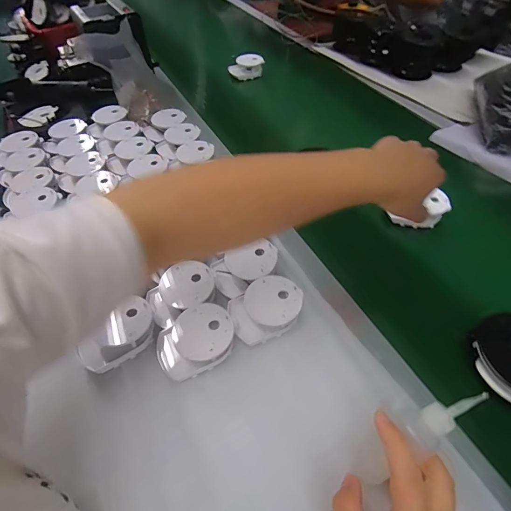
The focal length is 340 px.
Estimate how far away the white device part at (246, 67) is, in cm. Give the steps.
Edges: (227, 67), (262, 67)
True size ~ 8.5 cm
Apparent size = 262 - 227 = 35 px
Depth = focal length * true size / apparent size = 340 * 8.5 / 35 = 82.6 cm
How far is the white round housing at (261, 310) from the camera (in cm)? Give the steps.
Edges: (235, 334), (295, 284)
True size ~ 9.0 cm
Apparent size = sqrt((295 - 235)**2 + (334 - 284)**2) = 78 px
Depth = focal length * true size / apparent size = 340 * 9.0 / 78 = 39.2 cm
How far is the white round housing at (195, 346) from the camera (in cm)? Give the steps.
Edges: (157, 359), (233, 323)
True size ~ 8.9 cm
Apparent size = sqrt((233 - 157)**2 + (359 - 323)**2) = 84 px
Depth = focal length * true size / apparent size = 340 * 8.9 / 84 = 36.0 cm
